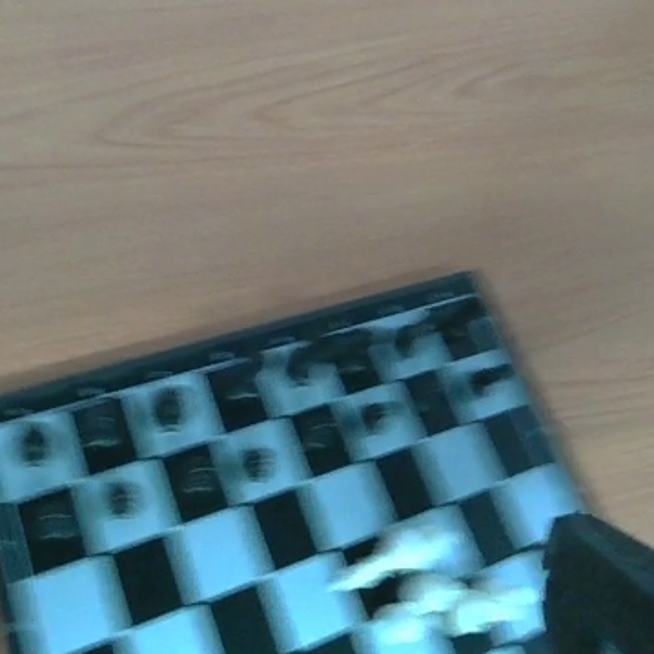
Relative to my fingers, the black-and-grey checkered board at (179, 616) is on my left.
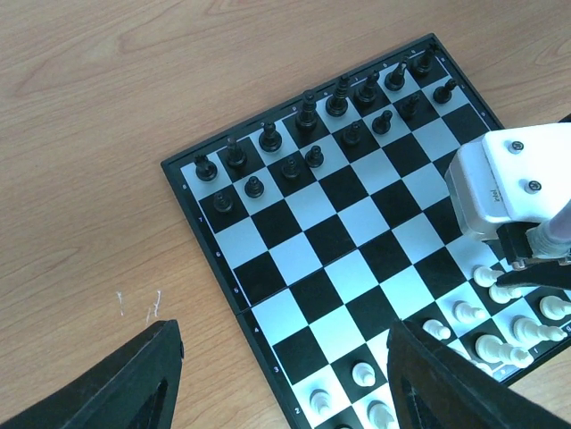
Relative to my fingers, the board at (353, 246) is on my right.
